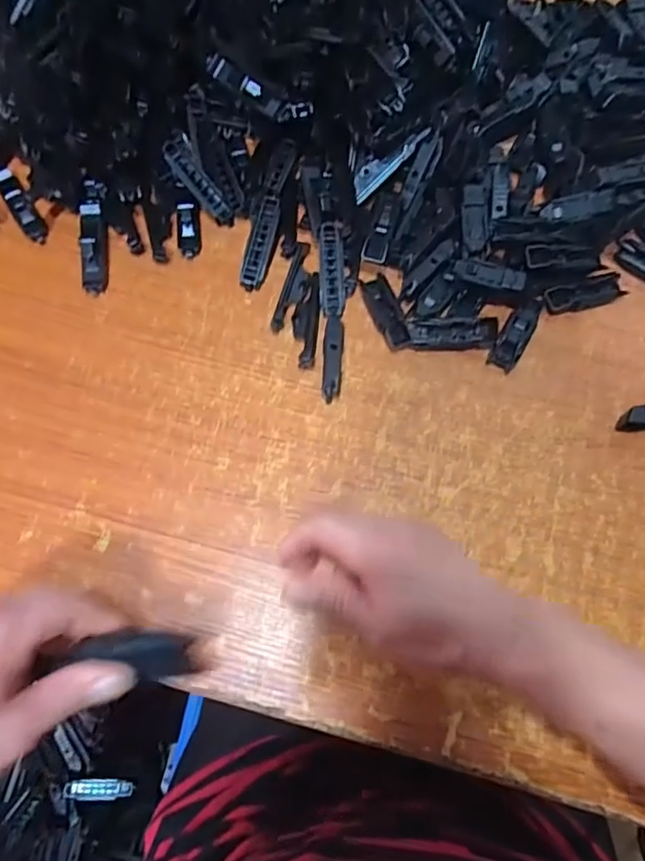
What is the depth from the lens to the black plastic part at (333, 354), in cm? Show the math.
Opposite edges: (335, 315), (329, 403)
Physical size parallel to the image plane ≈ 6.8 cm
Size in the image = sqrt((335 - 329)^2 + (403 - 315)^2) = 88 px
Focal length ≈ 570 px
Depth = focal length * physical size / size in the image = 570 * 6.8 / 88 = 44.0 cm
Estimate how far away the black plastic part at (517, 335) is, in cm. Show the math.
Opposite edges: (538, 298), (500, 369)
Physical size parallel to the image plane ≈ 6.4 cm
Size in the image = sqrt((538 - 500)^2 + (369 - 298)^2) = 81 px
Depth = focal length * physical size / size in the image = 570 * 6.4 / 81 = 45.0 cm
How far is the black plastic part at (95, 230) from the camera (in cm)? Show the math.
Opposite edges: (92, 178), (95, 295)
Physical size parallel to the image plane ≈ 9.6 cm
Size in the image = sqrt((95 - 92)^2 + (295 - 178)^2) = 117 px
Depth = focal length * physical size / size in the image = 570 * 9.6 / 117 = 46.8 cm
